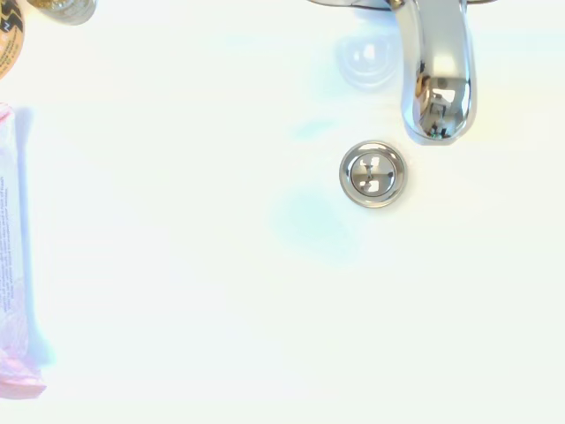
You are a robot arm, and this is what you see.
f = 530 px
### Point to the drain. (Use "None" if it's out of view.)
(x=373, y=174)

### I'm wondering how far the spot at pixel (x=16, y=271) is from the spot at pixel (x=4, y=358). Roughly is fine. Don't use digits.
Eight centimetres

